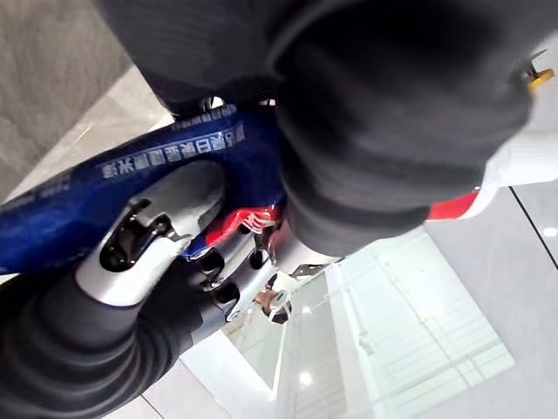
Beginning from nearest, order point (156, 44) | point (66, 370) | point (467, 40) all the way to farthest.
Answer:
1. point (467, 40)
2. point (156, 44)
3. point (66, 370)

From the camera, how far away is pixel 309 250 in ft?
0.298

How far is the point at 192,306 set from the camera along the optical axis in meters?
0.160

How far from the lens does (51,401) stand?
0.092 m

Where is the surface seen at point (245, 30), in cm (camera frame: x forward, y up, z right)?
(6.2, 4.4, -1.0)

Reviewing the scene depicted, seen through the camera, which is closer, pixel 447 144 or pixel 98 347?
pixel 447 144

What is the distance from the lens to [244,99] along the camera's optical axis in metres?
0.091

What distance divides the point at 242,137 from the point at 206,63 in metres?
0.031

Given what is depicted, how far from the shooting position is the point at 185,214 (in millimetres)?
87

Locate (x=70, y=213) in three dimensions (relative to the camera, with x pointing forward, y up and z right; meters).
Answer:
(0.105, 0.002, -0.086)

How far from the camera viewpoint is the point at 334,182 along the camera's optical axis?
0.067m

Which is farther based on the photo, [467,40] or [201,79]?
[201,79]

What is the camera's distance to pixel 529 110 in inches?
2.37

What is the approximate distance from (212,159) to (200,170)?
1.0cm

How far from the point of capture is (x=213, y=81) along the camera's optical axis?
8.1 cm

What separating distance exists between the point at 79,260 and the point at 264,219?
0.083 m

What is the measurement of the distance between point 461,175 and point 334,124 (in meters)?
0.032

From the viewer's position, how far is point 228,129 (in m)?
0.102

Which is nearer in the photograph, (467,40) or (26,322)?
(467,40)

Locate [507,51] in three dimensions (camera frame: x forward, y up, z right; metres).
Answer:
(0.047, 0.030, 0.041)

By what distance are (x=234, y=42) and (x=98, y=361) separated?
119 mm

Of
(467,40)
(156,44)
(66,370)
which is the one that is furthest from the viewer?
(66,370)

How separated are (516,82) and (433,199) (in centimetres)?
2.8
